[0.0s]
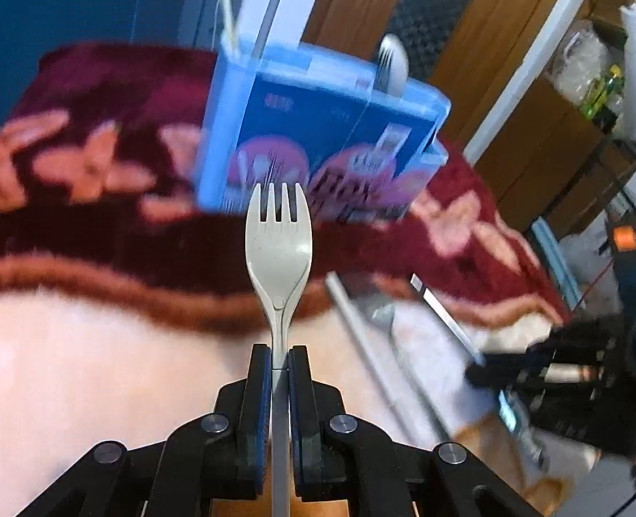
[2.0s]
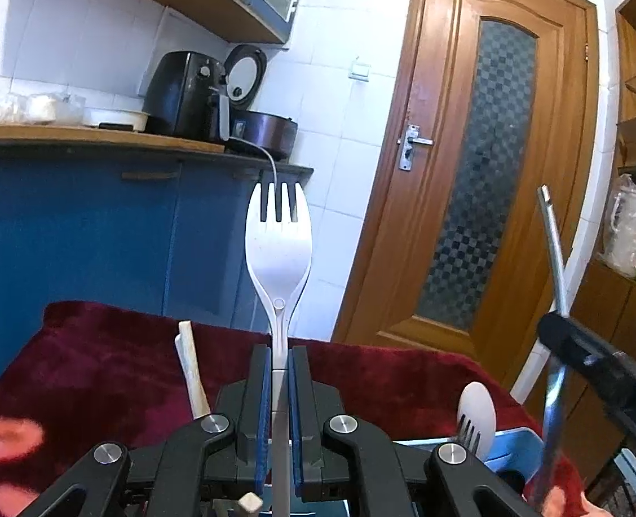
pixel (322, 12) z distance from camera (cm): 124.5
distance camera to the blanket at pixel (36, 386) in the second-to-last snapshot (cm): 11.8
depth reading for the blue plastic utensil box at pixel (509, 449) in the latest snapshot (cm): 16.8
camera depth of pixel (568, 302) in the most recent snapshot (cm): 111.3
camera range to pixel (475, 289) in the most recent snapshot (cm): 130.2
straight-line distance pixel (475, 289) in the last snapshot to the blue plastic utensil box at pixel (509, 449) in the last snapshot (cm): 124.6
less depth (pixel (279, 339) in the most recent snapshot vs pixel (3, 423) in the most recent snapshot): pixel (279, 339) in the most recent snapshot
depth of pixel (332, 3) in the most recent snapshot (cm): 122.5
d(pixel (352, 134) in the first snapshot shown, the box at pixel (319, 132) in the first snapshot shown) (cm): 2.1
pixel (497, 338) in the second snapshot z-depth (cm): 129.5
